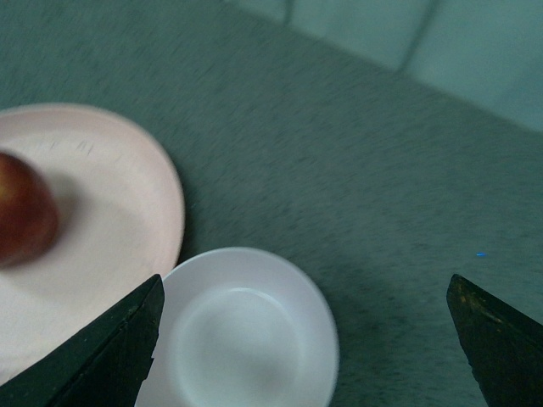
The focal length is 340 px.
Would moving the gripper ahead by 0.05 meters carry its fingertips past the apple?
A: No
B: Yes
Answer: A: No
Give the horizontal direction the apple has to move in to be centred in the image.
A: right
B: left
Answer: A: right
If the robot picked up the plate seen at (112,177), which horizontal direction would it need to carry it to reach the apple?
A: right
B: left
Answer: B: left
